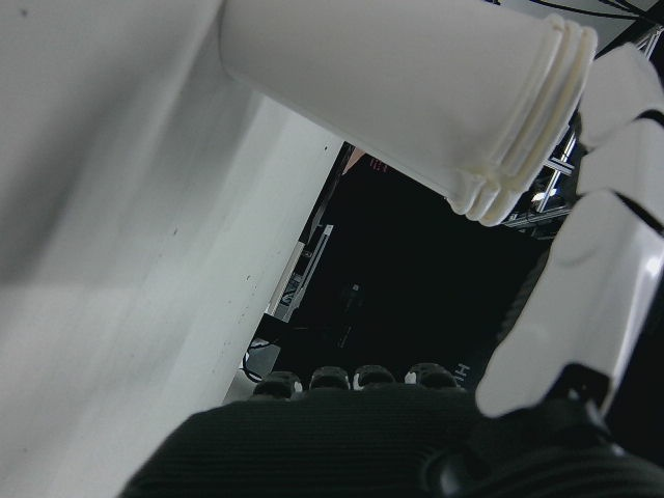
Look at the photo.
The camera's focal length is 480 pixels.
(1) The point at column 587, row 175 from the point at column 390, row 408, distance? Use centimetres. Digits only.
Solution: 5.7
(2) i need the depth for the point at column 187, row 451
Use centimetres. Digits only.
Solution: 8.5
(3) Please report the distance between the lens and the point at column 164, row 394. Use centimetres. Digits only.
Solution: 31.5
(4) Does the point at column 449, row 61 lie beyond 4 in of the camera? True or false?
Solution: True.
